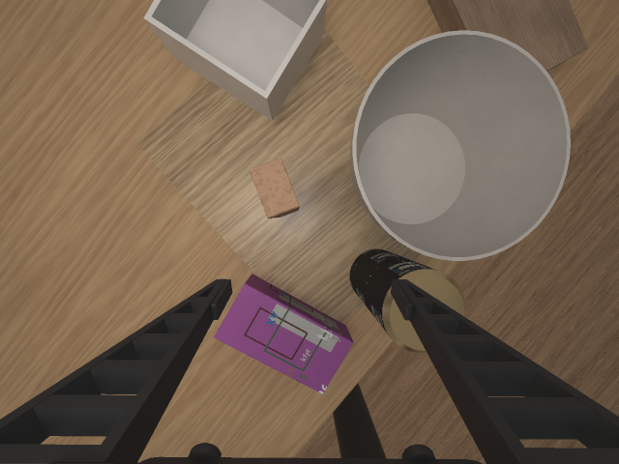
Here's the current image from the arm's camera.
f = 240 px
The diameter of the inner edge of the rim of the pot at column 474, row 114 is 182 mm.
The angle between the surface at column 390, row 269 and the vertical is 0°.
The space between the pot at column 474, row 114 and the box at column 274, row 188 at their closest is 52 mm.
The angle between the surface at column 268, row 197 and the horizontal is 0°.
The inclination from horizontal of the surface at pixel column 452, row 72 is 75°.
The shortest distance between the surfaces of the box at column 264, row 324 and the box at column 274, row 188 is 76 mm.
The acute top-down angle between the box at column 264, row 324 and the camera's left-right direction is 30°.
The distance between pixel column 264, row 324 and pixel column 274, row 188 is 159 mm.
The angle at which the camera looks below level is 85°.
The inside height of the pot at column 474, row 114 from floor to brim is 91 mm.
